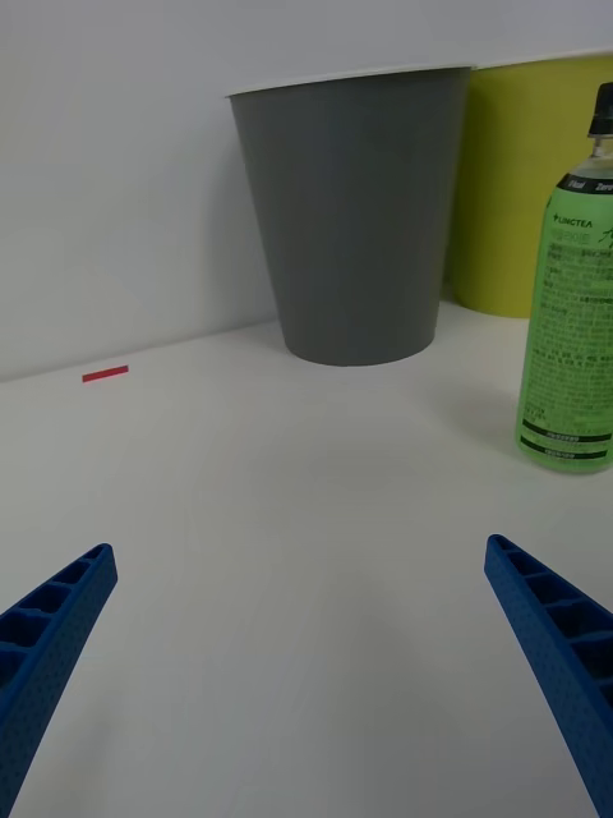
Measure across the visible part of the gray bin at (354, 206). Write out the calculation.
True size ≈ 22.2 cm
Opposite edges: (349, 78), (384, 360)
Size in the image = sqrt((384 - 349)^2 + (360 - 78)^2) = 284 px
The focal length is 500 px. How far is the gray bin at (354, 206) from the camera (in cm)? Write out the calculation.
Distance from the camera = focal length * true size / size in the image = 500 * 22.2 / 284 = 39.1 cm
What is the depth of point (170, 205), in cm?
49.2
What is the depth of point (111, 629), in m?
0.237
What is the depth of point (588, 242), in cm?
24.2
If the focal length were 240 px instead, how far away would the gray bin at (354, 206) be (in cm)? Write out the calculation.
Distance from the camera = focal length * true size / size in the image = 240 * 22.2 / 284 = 18.8 cm
